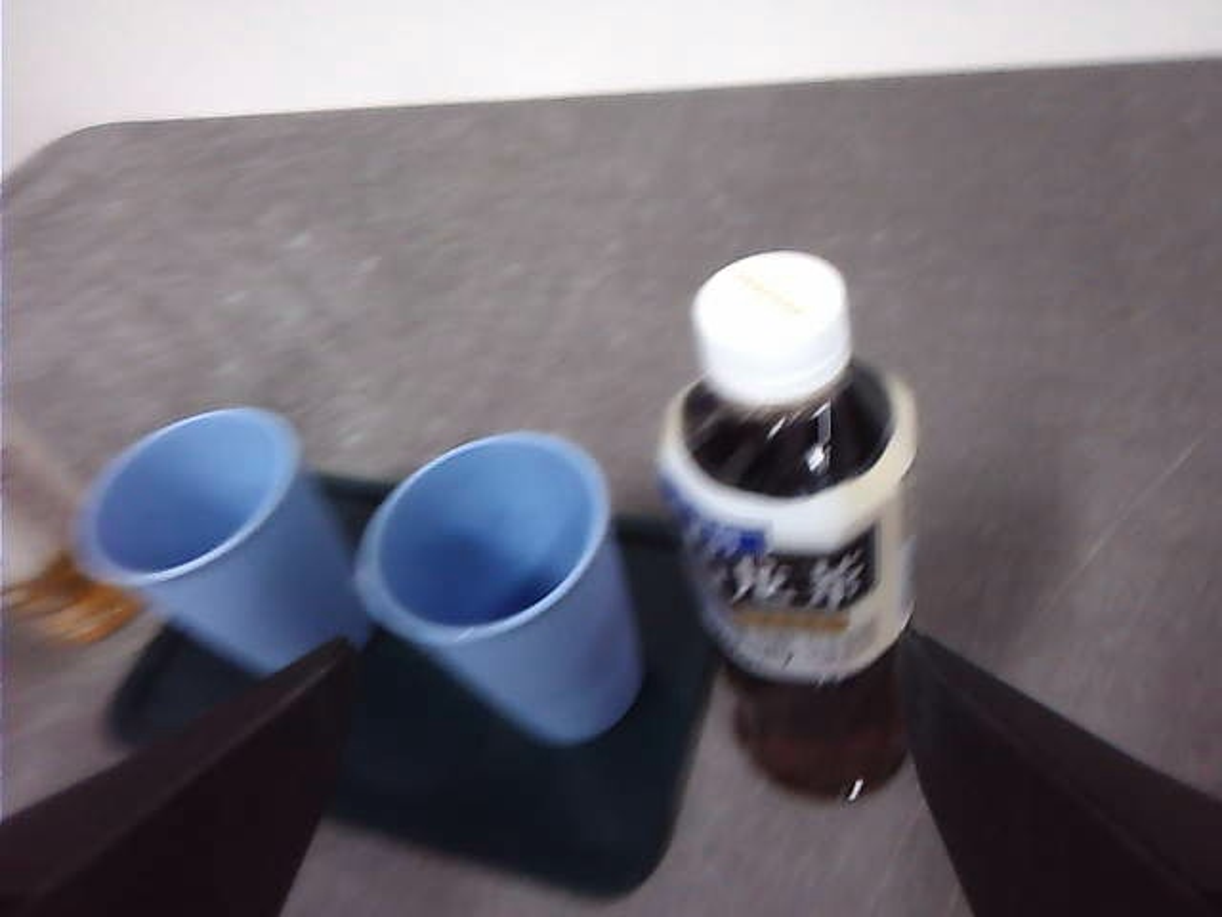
Question: I'm curious how wide the cups is.
[A] 173 mm
[B] 69 mm
[C] 110 mm
[D] 274 mm
Answer: C

Question: open gripper how much for the dark bottle?
[A] 53 mm
[B] 37 mm
[C] 75 mm
[D] 26 mm
Answer: A

Question: what is distance of the dark bottle to the camera
[A] 286 mm
[B] 125 mm
[C] 82 mm
[D] 189 mm
Answer: D

